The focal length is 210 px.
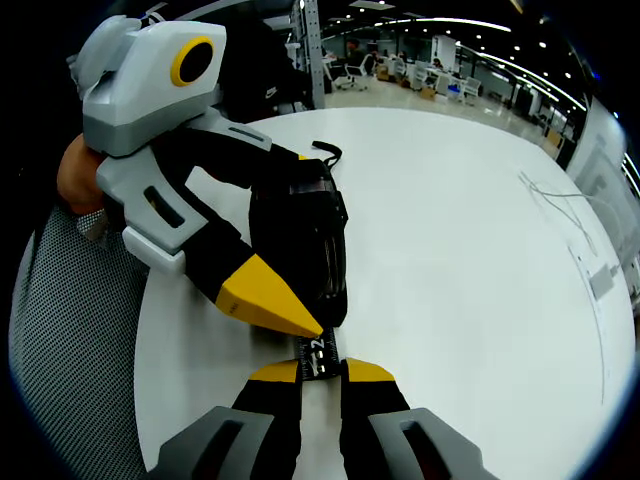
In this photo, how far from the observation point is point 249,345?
137 millimetres

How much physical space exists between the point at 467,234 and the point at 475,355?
11.8 cm

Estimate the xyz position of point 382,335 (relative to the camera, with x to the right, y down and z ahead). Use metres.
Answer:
(0.041, 0.056, 0.135)

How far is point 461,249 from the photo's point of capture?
0.17 metres

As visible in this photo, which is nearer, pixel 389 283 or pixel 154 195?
pixel 154 195

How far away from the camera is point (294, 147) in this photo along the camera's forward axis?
30.7cm

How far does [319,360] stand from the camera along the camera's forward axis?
0.350ft

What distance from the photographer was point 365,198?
0.706 feet

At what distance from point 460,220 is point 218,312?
24.5 cm

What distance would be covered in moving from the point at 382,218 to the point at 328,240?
0.414ft

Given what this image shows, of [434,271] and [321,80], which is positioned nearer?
[434,271]

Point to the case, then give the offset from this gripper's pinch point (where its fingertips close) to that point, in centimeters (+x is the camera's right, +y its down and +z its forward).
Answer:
(301, 246), offset (-1.3, -6.5, -3.7)

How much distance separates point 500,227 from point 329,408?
24.3cm

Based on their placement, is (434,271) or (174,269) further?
(434,271)

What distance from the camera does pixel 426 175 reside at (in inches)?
9.26

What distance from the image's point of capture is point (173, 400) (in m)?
0.11

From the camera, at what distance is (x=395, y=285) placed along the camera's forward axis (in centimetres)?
15.5

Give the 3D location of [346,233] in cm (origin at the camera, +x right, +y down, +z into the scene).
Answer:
(2.1, -1.8, 19.0)
